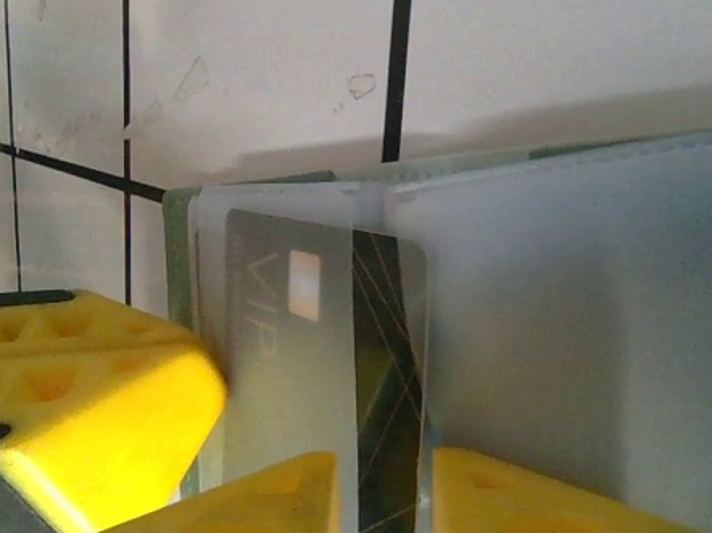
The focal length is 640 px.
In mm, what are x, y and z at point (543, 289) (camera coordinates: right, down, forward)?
(23, 3, 79)

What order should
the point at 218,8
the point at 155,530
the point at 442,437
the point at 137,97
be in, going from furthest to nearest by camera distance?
the point at 137,97, the point at 218,8, the point at 442,437, the point at 155,530

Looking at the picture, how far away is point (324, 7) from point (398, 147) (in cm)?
3.1

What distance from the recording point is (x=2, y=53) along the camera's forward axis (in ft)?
0.80

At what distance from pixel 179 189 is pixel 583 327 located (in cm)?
10.8

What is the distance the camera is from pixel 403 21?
0.10m

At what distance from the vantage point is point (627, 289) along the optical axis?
7.3 cm

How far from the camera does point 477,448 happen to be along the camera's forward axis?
0.09 meters

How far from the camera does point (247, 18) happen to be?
0.13 metres

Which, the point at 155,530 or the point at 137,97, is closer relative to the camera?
the point at 155,530

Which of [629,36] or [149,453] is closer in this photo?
[629,36]

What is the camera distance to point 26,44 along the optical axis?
22.4 centimetres

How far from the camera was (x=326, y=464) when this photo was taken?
84mm

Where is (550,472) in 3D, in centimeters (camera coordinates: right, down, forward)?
(2.5, 2.6, 8.1)

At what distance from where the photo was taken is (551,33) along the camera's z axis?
84 millimetres

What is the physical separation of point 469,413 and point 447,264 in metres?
0.02

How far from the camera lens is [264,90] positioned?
5.10 inches

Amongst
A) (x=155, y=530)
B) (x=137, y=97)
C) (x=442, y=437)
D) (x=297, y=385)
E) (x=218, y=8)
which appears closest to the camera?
(x=155, y=530)

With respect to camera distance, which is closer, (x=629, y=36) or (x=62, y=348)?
(x=629, y=36)

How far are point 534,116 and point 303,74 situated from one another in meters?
0.05

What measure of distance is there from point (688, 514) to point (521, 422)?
0.83 inches

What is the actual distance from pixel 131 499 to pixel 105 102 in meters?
0.12

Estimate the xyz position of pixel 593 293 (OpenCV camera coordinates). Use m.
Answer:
(0.028, 0.003, 0.075)
